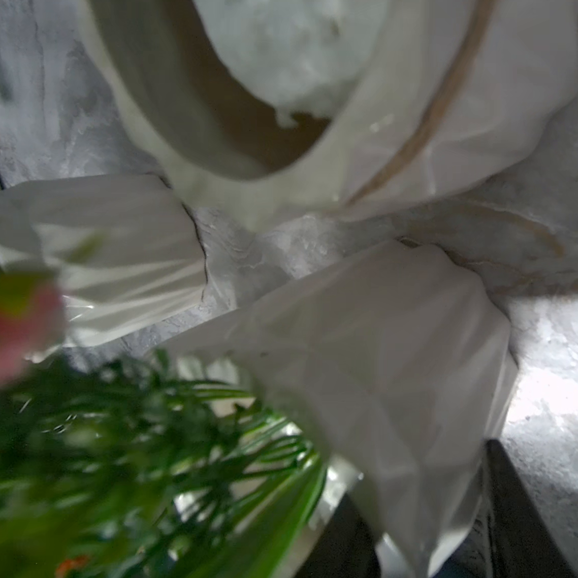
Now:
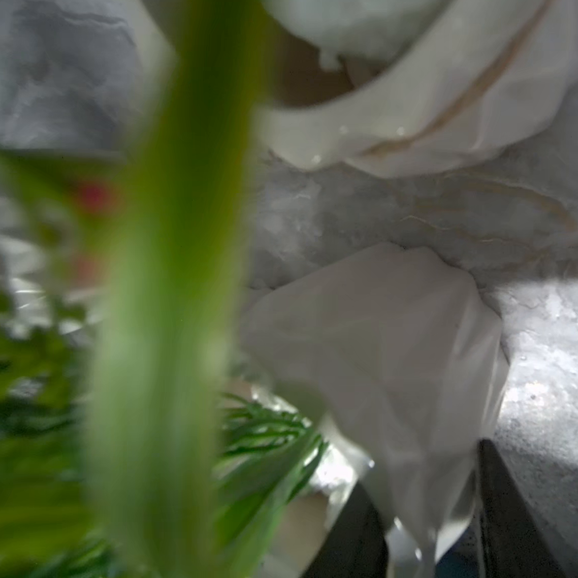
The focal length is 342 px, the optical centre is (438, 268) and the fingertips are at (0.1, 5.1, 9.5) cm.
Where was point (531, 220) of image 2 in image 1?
[519, 244]
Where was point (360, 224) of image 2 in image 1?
[359, 244]
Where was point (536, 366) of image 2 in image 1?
[529, 388]
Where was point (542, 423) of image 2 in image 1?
[537, 444]
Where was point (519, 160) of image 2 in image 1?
[506, 185]
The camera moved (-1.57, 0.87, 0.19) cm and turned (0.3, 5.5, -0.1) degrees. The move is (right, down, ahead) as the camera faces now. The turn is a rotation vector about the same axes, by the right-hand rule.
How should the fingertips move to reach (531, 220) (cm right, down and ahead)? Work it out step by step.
Same point in image 1: (519, 244)
Lens distortion: small
Without the rotation = (519, 244) rotated by (-0.3, -5.5, 0.1) degrees = (485, 246)
Shift in x = 485 - 531 = -46 px
Pixels from centre = 485 - 438 = 47 px
Depth = (focal length · move right - pixels from centre · move ahead) / shift = (342 · (-1.57) - 47 · 0.19) / (-46) = (-536.94 - 8.93) / (-46) = -545.87 / (-46) = 11.9 cm
Right of the camera = (x - centre x) · depth / focal length = (531 - 438) · 11.9 / 342 = 3.2 cm
Down from the camera = (y - centre y) · depth / focal length = (220 - 268) · 11.9 / 342 = -1.7 cm
Offset = (right, down, depth) - fingertips = (3.2, -1.7, 11.9) - (0.1, 5.1, 9.5) = (3.1, -6.8, 2.4) cm
Between the fingers? no
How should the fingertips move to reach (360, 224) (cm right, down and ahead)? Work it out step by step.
Same point in image 1: (359, 244)
Lens distortion: small
Without the rotation = (359, 244) rotated by (-0.3, -5.5, 0.1) degrees = (324, 245)
Shift in x = 324 - 360 = -36 px
Pixels from centre = 324 - 438 = -114 px
Depth = (focal length · move right - pixels from centre · move ahead) / shift = (342 · (-1.57) - (-114) · 0.19) / (-36) = (-536.94 - (-21.66)) / (-36) = -515.28 / (-36) = 14.3 cm
Right of the camera = (x - centre x) · depth / focal length = (360 - 438) · 14.3 / 342 = -3.3 cm
Down from the camera = (y - centre y) · depth / focal length = (224 - 268) · 14.3 / 342 = -1.8 cm
Offset = (right, down, depth) - fingertips = (-3.3, -1.8, 14.3) - (0.1, 5.1, 9.5) = (-3.4, -6.9, 4.8) cm
Between the fingers? no
